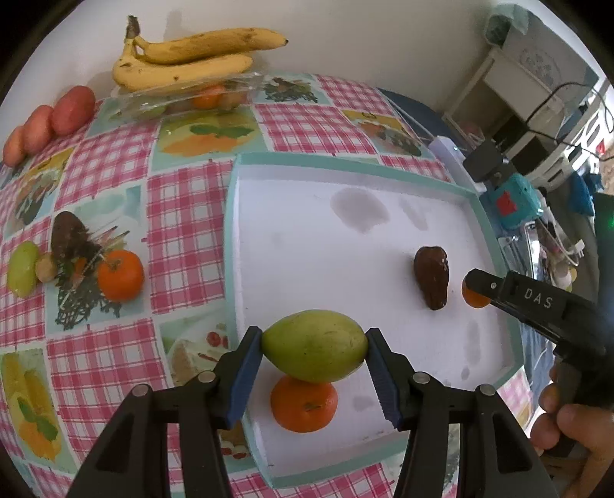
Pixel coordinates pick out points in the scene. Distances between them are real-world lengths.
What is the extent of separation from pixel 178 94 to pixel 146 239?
0.17 metres

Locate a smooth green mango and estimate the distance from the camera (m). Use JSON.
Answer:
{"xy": [315, 347], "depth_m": 0.107}

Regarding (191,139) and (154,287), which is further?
(191,139)

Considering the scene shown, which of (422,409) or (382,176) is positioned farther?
(382,176)

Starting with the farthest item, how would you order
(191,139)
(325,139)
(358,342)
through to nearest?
(325,139) > (191,139) > (358,342)

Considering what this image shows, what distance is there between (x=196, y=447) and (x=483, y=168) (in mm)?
411

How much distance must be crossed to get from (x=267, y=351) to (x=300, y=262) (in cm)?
8.1

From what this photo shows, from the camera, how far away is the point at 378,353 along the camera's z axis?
0.10 meters

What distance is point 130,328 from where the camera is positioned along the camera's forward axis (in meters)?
0.13

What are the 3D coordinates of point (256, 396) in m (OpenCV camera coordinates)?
(-0.036, 0.083, 0.135)

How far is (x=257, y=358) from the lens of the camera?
10.5 centimetres

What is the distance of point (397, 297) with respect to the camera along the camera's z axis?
19.1 centimetres

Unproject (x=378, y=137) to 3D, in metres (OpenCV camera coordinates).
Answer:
(0.092, -0.180, 0.273)

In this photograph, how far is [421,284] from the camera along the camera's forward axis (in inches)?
7.49

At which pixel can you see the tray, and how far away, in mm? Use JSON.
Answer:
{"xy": [495, 245], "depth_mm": 231}

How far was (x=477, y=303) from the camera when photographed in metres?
0.18

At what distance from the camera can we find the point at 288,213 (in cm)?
19.0

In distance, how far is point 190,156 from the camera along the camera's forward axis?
18.5 cm

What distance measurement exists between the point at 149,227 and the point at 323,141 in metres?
0.20
